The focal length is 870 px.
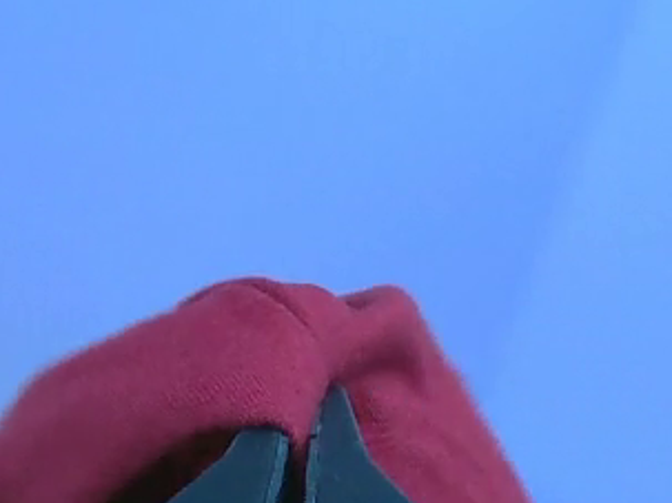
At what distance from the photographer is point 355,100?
18.01 inches

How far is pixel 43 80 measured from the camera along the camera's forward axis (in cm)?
46.6

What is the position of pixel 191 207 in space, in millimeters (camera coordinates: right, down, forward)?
(-79, -24, 478)

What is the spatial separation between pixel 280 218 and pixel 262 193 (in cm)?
1.6

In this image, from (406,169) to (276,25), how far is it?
100 mm

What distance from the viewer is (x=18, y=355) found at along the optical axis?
528 mm

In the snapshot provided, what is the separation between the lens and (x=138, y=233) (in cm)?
48.5

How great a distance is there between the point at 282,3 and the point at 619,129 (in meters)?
0.187

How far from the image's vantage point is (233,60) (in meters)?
0.458

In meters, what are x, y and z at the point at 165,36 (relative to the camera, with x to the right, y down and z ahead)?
(-0.089, -0.111, 0.458)

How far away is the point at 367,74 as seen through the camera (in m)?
0.455

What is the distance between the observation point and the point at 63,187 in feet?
1.582

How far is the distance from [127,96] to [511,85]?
0.202 m

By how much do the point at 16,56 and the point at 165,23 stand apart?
8.2 cm

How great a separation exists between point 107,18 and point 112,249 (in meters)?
0.124

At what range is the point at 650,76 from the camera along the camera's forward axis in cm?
45.2

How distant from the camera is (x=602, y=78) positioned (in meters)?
0.452

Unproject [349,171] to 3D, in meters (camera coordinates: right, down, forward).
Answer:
(0.007, -0.042, 0.464)
